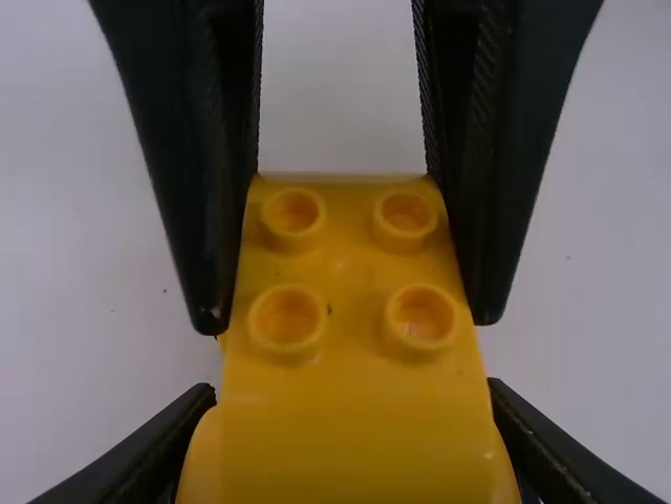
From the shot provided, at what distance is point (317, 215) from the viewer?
64mm

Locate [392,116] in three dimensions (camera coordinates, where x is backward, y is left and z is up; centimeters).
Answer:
(-17.1, -2.0, 5.8)

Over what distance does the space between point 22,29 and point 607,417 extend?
29.2cm

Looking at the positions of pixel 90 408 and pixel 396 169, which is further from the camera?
pixel 396 169

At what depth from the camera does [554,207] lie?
144 millimetres

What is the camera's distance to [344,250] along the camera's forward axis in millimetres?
63

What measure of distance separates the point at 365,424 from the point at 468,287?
0.082 ft

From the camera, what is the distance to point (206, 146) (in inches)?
1.90

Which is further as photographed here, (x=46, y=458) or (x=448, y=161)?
(x=46, y=458)

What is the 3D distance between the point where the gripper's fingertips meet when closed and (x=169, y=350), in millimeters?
51

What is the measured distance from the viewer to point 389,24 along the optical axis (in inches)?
8.49

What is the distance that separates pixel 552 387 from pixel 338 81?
0.149 meters

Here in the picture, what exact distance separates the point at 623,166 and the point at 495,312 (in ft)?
0.447

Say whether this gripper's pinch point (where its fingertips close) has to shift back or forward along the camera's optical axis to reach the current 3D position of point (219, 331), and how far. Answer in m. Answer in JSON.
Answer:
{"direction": "back", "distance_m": 0.033}

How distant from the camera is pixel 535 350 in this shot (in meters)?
0.113

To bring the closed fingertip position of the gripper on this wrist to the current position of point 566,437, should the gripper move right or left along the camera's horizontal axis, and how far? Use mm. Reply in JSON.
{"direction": "right", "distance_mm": 34}

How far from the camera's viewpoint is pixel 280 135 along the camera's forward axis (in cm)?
16.2

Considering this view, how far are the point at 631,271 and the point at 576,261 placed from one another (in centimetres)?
1.7

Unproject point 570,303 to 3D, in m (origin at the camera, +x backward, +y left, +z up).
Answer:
(-0.122, -0.068, -0.014)

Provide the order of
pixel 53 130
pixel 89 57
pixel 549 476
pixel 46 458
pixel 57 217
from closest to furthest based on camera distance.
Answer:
pixel 549 476, pixel 46 458, pixel 57 217, pixel 53 130, pixel 89 57

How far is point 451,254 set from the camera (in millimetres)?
65

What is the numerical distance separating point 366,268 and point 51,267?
11.2 cm

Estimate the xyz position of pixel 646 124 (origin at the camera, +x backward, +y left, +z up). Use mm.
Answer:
(-173, -129, 56)

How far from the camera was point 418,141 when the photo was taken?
0.162 m

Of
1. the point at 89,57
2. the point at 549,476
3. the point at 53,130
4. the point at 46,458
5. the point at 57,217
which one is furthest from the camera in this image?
the point at 89,57

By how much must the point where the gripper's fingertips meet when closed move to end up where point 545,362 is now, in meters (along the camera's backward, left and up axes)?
(-0.017, -0.055, 0.005)
